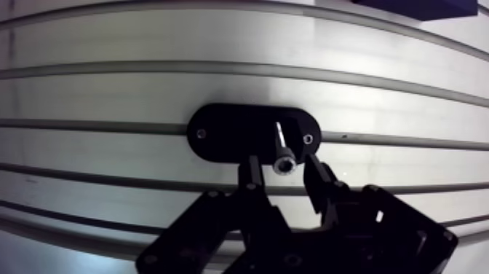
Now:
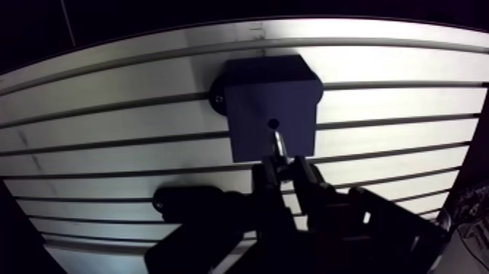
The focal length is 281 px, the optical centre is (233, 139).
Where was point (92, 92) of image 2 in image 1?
out of view
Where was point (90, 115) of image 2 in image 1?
out of view
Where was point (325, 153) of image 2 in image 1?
[444, 82]
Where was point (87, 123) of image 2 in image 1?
out of view
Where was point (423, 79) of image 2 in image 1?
out of view
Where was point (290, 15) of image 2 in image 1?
out of view
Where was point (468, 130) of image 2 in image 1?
out of view
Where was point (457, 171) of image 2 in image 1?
out of view
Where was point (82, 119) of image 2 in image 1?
out of view
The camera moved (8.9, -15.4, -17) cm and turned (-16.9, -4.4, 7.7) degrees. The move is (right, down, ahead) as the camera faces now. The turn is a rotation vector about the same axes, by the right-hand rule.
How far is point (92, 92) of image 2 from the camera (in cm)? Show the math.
Same point in image 1: out of view, so can't triangulate
Depth by eye ≈ 28.8 cm
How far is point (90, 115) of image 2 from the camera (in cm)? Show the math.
Same point in image 1: out of view, so can't triangulate
Depth by eye ≈ 30.5 cm
